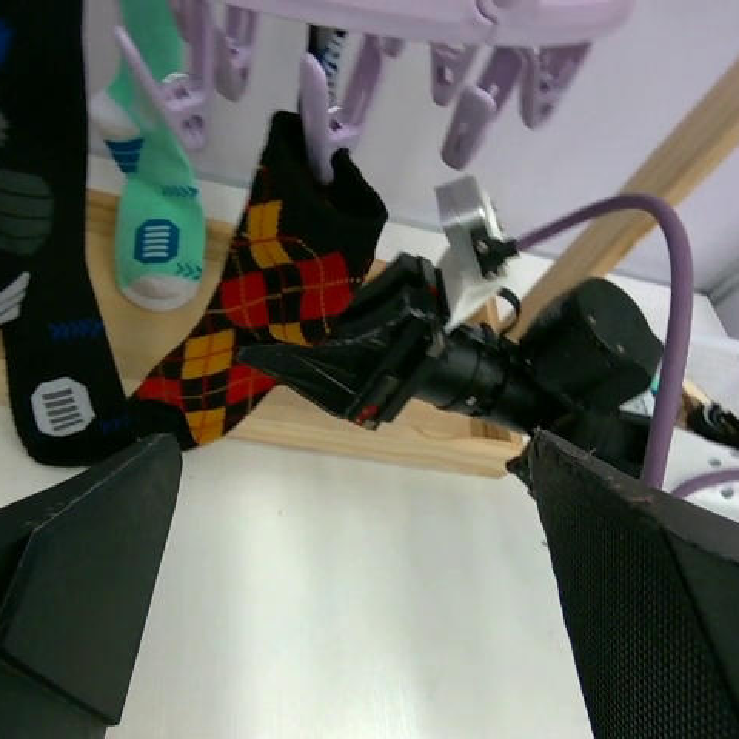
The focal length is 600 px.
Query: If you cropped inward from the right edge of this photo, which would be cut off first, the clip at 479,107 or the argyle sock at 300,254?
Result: the clip
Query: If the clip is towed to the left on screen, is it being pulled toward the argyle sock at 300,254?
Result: yes
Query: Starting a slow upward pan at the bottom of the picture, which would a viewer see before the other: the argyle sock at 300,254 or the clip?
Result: the argyle sock
